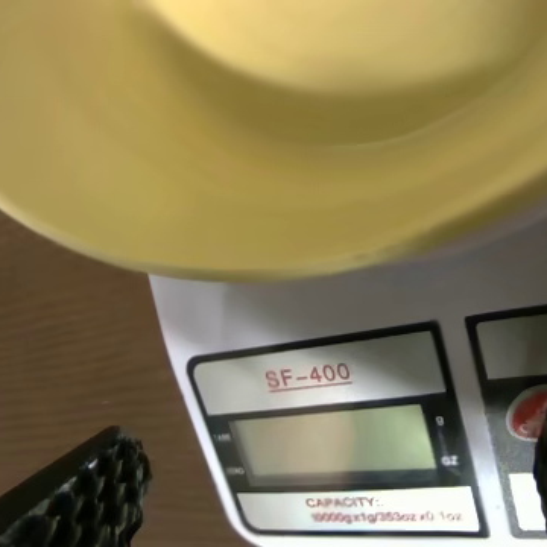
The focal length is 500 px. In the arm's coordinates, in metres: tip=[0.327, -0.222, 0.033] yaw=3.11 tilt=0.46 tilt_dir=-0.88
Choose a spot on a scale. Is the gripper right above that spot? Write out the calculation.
Scale: pixel (301, 310)
Spot straight below the gripper: (364, 407)
Offset right in the picture ≈ -0.015 m
Offset up in the picture ≈ 0.024 m
Picture right, in the arm's axes = (cos(yaw), sin(yaw)) = (cos(3.11), sin(3.11)) = (-1.000, 0.032)
Picture up, in the arm's axes = (-sin(yaw), cos(yaw)) = (-0.032, -1.000)
Move = offset right × picture right + offset up × picture up = -0.015 × (-1.000, 0.032) + 0.024 × (-0.032, -1.000) = (0.014, -0.024) m
New position = tip + move = (0.327, -0.222) + (0.014, -0.024) = (0.341, -0.246) m
Length of the move = √(0.014² + (-0.024)²) = 0.028 m
Lined up (within 0.02 m)? 0.028 ≥ 0.02, so no
